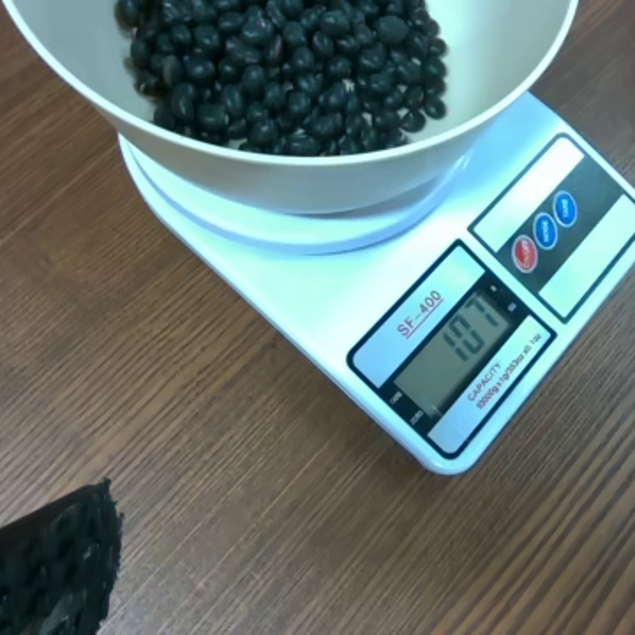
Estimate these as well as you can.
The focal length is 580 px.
the bowl near (x=503, y=97) horizontal offset from tool tip (mm; use signs: + is left): -31
gripper approach distance the bowl near (x=503, y=97) (mm): 105
fingers-to-bowl near (x=503, y=97) vertical offset, tool frame (mm; count up as positive): +57
